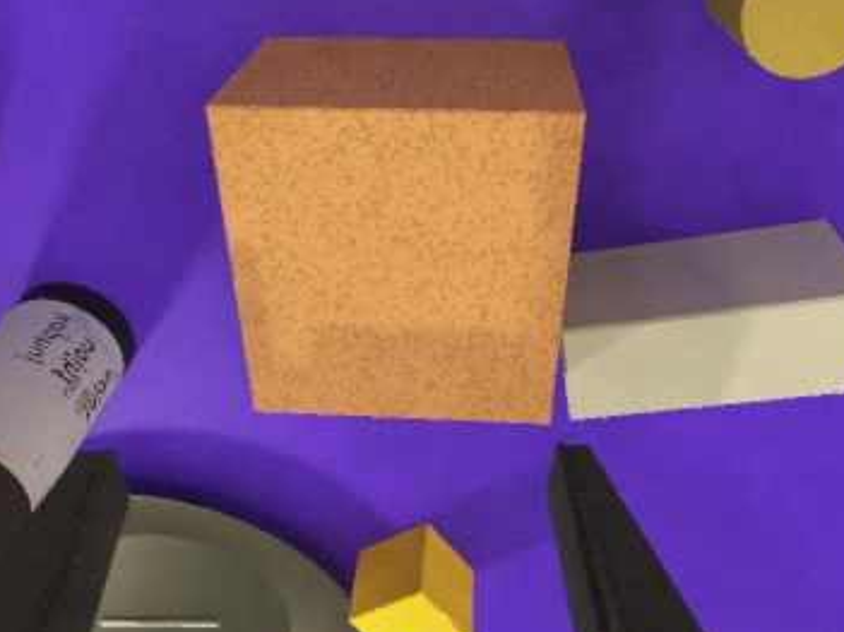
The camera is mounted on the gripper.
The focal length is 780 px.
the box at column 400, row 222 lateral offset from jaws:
right: 1.3 centimetres
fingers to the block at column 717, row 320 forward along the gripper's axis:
11.3 centimetres
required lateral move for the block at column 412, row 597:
right
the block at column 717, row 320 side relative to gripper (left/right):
right
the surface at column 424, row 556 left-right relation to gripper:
right
